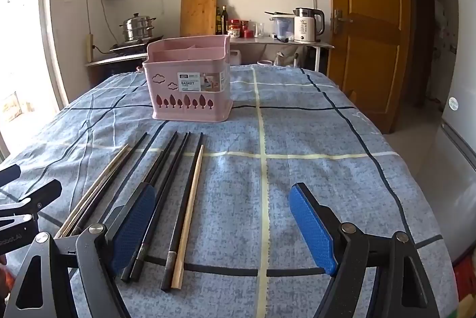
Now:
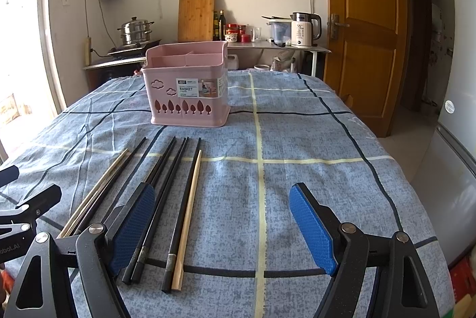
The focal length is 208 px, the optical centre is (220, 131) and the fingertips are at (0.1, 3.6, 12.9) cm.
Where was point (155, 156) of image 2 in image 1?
[156, 151]
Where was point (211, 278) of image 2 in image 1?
[211, 276]
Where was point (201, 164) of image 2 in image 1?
[203, 159]
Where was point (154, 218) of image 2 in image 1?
[154, 215]
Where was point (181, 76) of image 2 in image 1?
[183, 70]
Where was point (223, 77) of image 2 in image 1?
[226, 72]
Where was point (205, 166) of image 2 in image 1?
[207, 162]
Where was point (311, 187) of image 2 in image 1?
[315, 183]
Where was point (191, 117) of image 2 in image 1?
[192, 111]
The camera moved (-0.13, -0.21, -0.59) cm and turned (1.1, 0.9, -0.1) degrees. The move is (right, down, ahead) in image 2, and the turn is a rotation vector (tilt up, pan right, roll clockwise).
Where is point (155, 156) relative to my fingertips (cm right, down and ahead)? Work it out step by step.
In image 1: (156, 151)
Lens distortion: small
Without the rotation = (156, 151) rotated by (-1.1, -0.9, 0.1) degrees = (152, 155)
Parallax in x = 152 - 155 = -3 px, too small to triangulate
Estimated depth ≈ 29.6 cm
Right of the camera ≈ -9.7 cm
Down from the camera ≈ 3.6 cm
From the fingertips = (right, down, depth) - fingertips = (-9.7, 3.6, 29.6) - (0.1, 3.6, 12.9) = (-9.8, 0.0, 16.7) cm
Is that point where the fingertips would close? no
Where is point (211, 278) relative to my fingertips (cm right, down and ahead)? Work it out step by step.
In image 1: (211, 276)
Lens distortion: too large to triangulate
Estimated depth ≈ 14.2 cm
Right of the camera ≈ -0.8 cm
Down from the camera ≈ 12.2 cm
From the fingertips = (right, down, depth) - fingertips = (-0.8, 12.2, 14.2) - (0.1, 3.6, 12.9) = (-0.9, 8.6, 1.3) cm
Is that point where the fingertips would close? no
